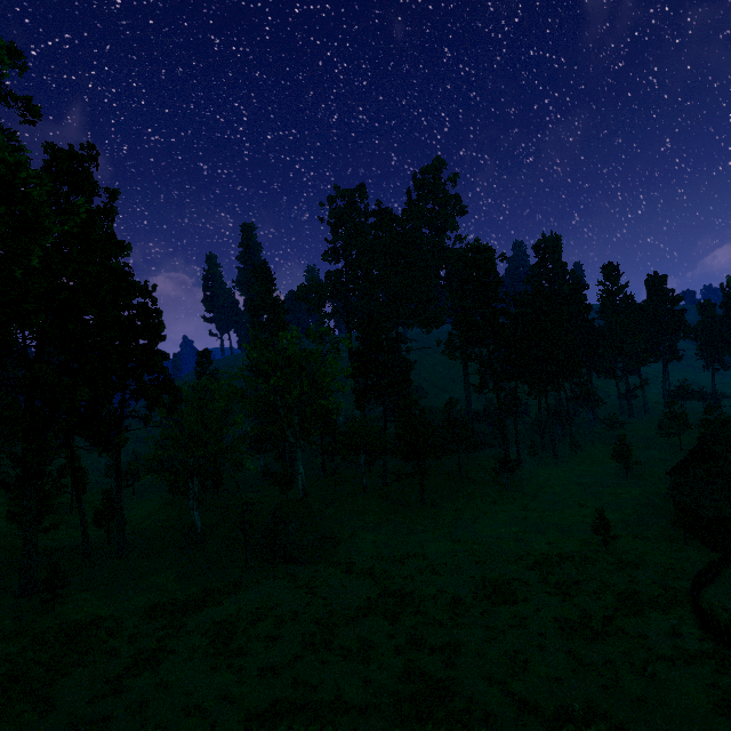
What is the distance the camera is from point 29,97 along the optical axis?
20688 millimetres

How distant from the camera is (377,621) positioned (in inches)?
971

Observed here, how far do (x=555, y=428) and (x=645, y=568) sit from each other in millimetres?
53906

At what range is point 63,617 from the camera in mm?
27984

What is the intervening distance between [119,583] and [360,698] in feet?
89.6

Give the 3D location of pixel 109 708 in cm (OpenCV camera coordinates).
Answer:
(-1341, 1794, 1911)

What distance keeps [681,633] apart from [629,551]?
12.8 metres

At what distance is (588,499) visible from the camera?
145ft

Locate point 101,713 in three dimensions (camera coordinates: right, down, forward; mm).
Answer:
(-13655, 17961, 18875)

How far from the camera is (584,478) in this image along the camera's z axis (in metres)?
53.8

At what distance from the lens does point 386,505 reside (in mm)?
46094

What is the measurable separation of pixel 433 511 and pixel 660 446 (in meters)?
47.8

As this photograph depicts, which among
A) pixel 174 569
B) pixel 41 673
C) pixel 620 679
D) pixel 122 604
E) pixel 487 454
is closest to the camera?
pixel 620 679

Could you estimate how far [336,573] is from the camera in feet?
105

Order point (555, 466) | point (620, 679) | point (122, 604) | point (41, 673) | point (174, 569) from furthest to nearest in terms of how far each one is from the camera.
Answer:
point (555, 466)
point (174, 569)
point (122, 604)
point (41, 673)
point (620, 679)

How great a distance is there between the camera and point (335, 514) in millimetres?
43531

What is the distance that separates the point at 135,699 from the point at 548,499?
44.5 metres

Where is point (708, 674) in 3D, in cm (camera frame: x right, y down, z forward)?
(1593, 1434, 1697)

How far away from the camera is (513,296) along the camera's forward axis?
6875cm

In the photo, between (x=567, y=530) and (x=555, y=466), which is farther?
(x=555, y=466)

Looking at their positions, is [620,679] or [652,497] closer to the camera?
[620,679]

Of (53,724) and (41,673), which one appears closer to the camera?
(53,724)

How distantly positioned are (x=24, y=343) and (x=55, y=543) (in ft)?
114
